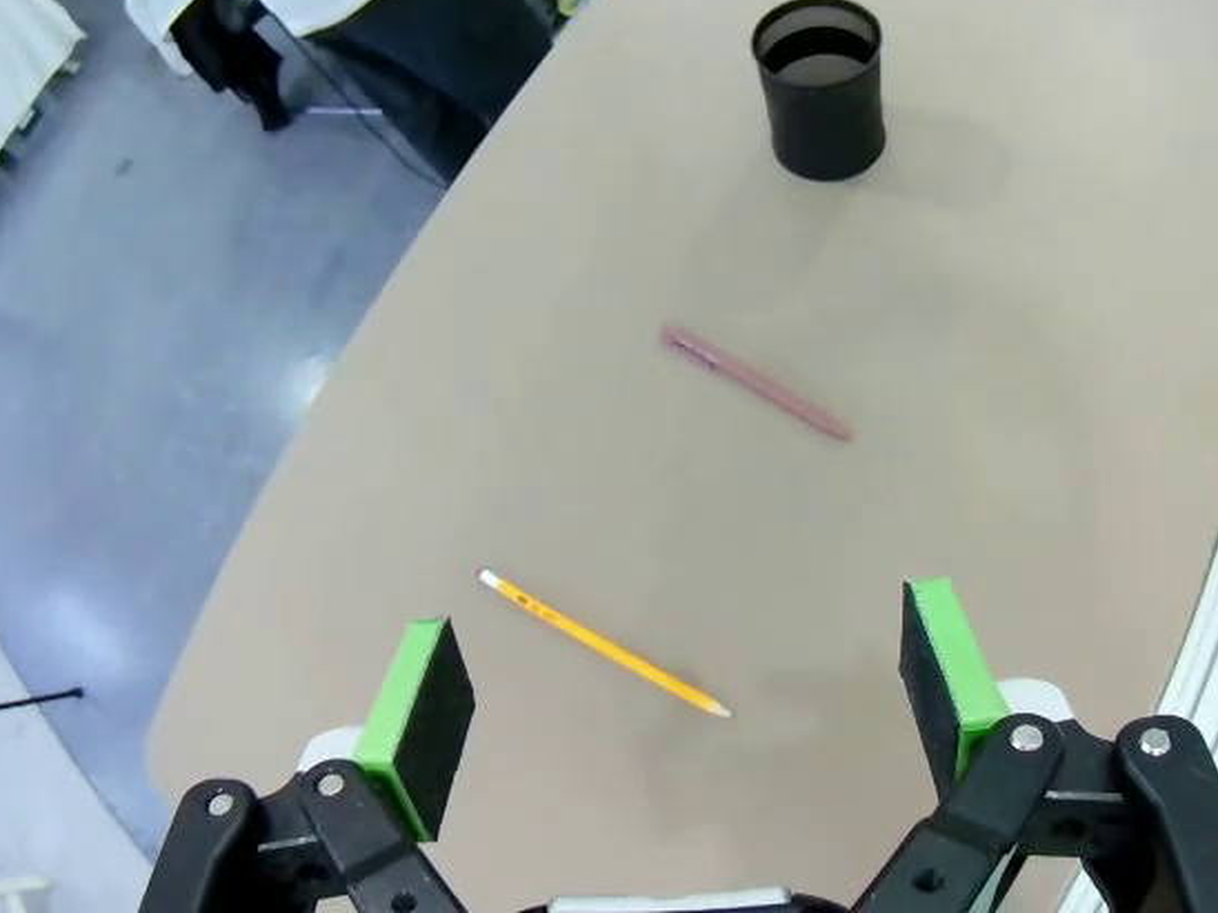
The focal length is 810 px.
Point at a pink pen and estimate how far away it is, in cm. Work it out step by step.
Location: (674, 334)
Opposite edges: (662, 329), (849, 436)
Span in the image = √((849 - 662)² + (436 - 329)²) = 215 px
Real span ≈ 14.0 cm
Distance from the camera = focal length × real span / span in the image = 810 × 14.0 / 215 = 52.7 cm
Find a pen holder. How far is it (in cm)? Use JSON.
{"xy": [816, 45], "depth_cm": 51.3}
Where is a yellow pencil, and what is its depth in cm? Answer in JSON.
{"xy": [492, 580], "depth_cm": 48.9}
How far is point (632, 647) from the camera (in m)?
0.46
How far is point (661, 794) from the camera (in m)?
0.42
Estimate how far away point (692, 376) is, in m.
0.52
